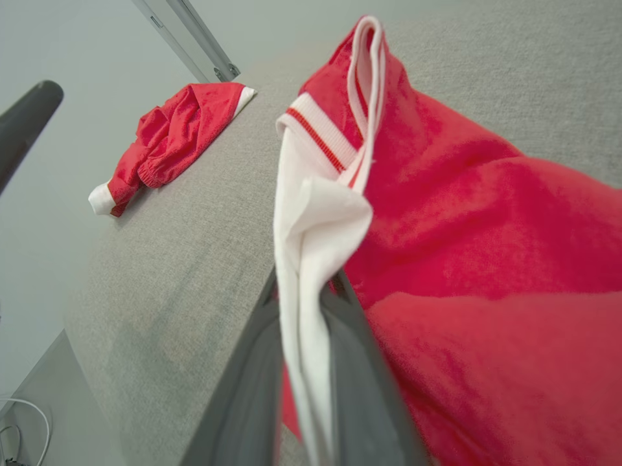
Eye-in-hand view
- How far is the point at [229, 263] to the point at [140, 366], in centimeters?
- around 10.3 cm
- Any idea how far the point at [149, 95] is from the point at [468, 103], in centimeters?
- around 96.2 cm
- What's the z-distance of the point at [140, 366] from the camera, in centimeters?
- around 23.2 cm
